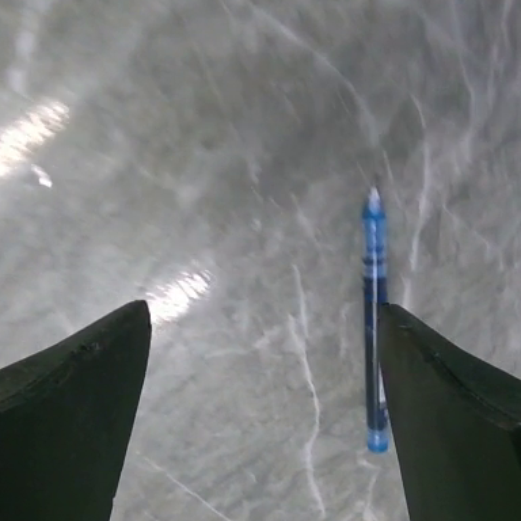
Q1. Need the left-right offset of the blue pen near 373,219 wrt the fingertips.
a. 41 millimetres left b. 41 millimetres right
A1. b. 41 millimetres right

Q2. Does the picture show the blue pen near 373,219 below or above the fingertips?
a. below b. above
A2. b. above

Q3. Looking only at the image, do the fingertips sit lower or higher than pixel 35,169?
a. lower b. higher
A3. a. lower

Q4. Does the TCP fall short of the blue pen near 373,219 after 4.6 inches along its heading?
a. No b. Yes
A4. a. No

